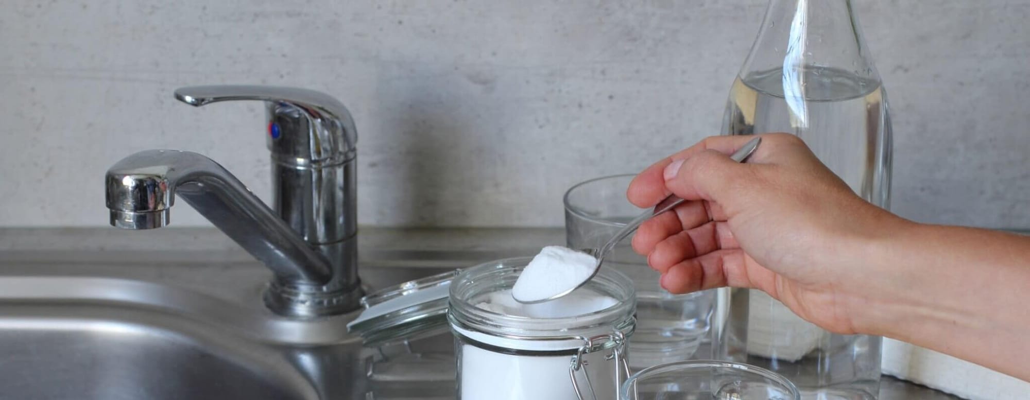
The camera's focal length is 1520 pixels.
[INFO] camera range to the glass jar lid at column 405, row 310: 80.8 centimetres
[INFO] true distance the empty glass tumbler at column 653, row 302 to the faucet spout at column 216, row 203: 24.8 centimetres
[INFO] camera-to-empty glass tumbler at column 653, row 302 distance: 85.5 centimetres
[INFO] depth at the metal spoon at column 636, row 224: 78.0 centimetres
